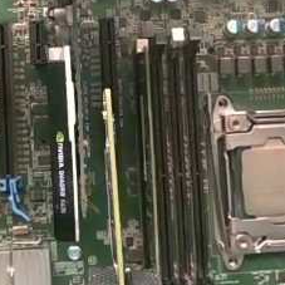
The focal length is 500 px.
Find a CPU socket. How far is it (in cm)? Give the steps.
Position in the image: (281, 184)
Opposite edges: (273, 110), (277, 251)
Size in the image = sqrt((277 - 273)^2 + (251 - 110)^2) = 141 px
Actual size: about 8.3 cm
Distance from the camera = focal length * actual size / size in the image = 500 * 8.3 / 141 = 29.4 cm
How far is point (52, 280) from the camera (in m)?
0.29
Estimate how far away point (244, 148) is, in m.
0.29
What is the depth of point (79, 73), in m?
0.28
